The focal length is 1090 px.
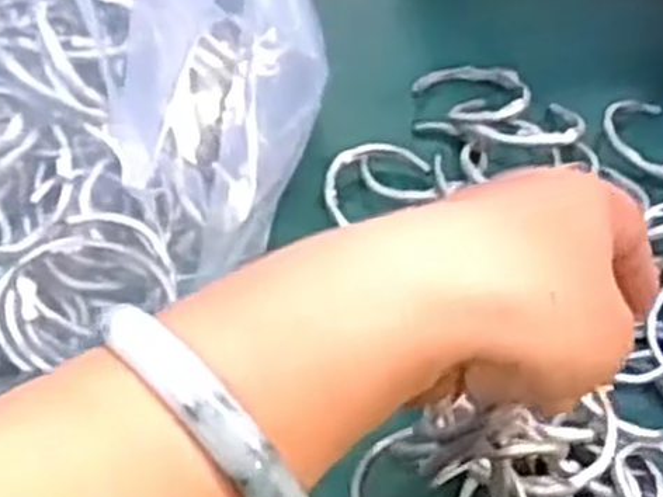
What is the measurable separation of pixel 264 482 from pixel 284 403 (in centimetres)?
1.8

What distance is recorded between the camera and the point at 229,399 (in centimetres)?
21.6

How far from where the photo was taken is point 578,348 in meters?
0.26

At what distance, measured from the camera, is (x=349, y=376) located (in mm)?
234

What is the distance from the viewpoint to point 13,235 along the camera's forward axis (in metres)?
0.43

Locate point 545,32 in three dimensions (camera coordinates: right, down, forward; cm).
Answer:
(12.5, -12.4, 63.5)

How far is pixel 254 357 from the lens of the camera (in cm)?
22.5

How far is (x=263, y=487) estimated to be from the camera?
0.707 feet

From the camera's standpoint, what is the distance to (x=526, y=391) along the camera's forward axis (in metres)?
0.26

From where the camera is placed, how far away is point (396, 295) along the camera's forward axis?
24.0 centimetres

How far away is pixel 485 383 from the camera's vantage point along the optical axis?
0.26 m

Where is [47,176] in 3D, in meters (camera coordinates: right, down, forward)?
(-0.109, -0.027, 0.440)

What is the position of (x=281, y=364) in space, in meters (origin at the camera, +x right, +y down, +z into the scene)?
(-0.010, 0.024, 0.227)
